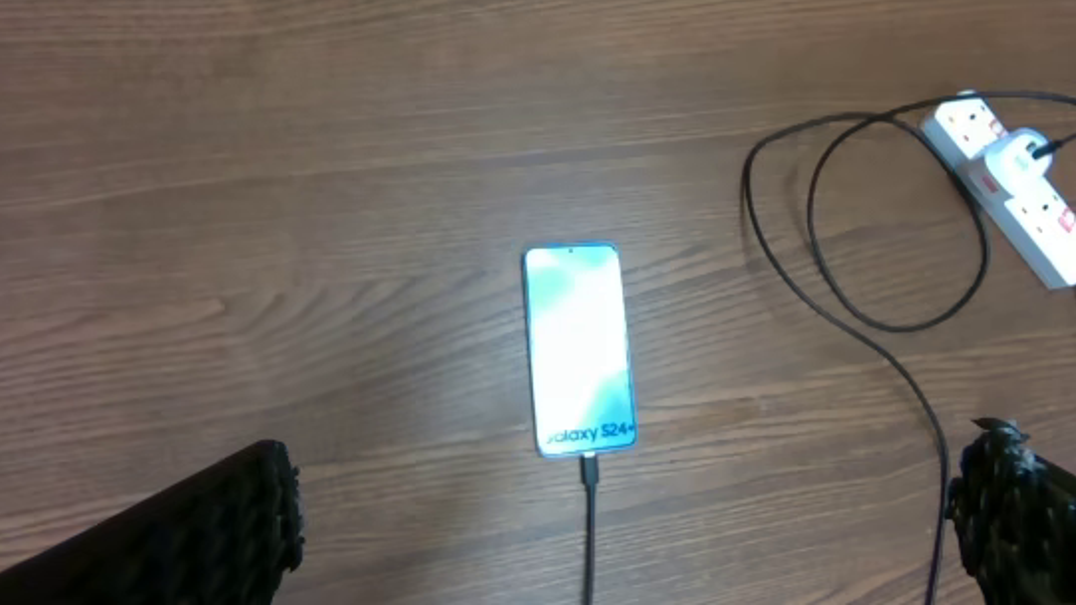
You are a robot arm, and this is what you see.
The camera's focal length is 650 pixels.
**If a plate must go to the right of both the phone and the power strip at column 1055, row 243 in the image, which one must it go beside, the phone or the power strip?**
the power strip

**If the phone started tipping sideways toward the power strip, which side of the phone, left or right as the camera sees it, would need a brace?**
right

